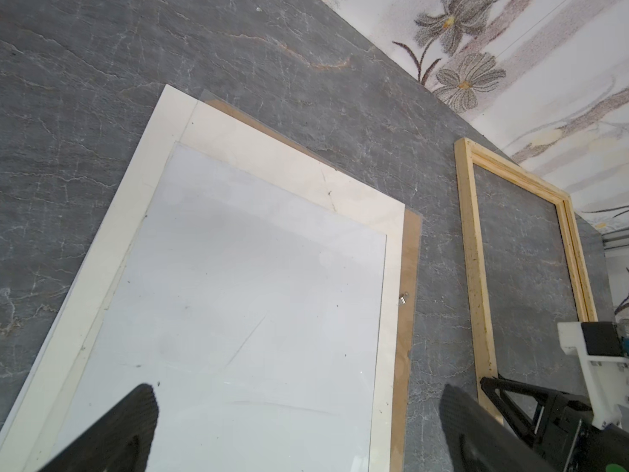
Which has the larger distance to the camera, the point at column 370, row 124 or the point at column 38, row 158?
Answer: the point at column 370, row 124
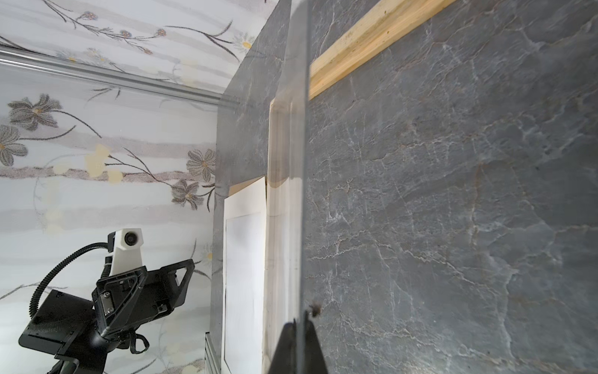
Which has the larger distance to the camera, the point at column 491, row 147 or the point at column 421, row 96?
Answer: the point at column 421, row 96
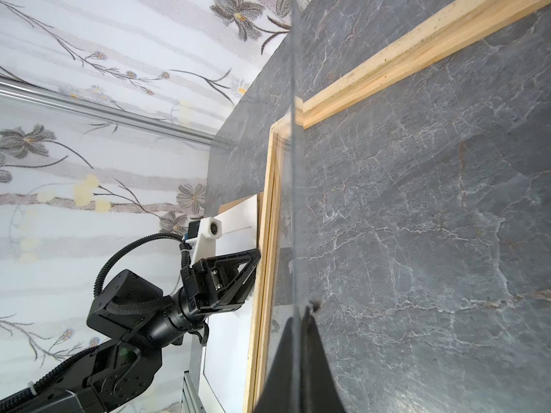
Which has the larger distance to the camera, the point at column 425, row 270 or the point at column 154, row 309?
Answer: the point at column 154, row 309
